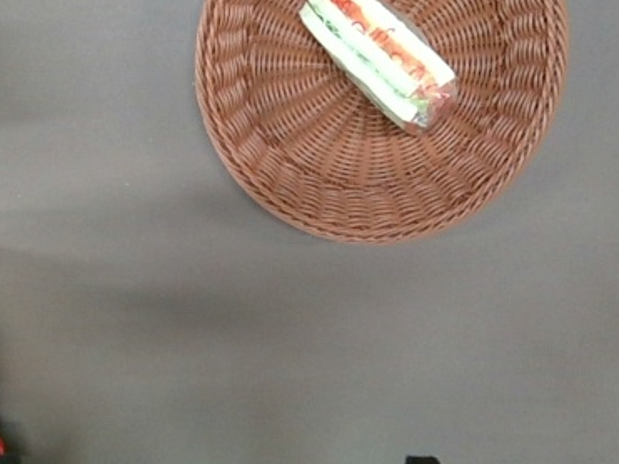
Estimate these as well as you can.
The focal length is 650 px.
Query: Are the camera and the spot at pixel 132,25 less than 140 centimetres apart? Yes or no?
Result: Yes
Query: Say the depth of the spot at pixel 134,74. Tell me briefly.
Result: 57.2 centimetres from the camera.
Query: From where this photo was taken, how far away is the spot at pixel 404,69? Tell me briefly.
Result: Looks like 46.8 centimetres.
Query: Guess how far the spot at pixel 451,242 is from the lens. Tell me briefly.
Result: 62.6 centimetres, roughly.
Query: How much is the distance from the spot at pixel 169,79 to the spot at pixel 334,259? Tell me briefly.
Result: approx 22.6 centimetres
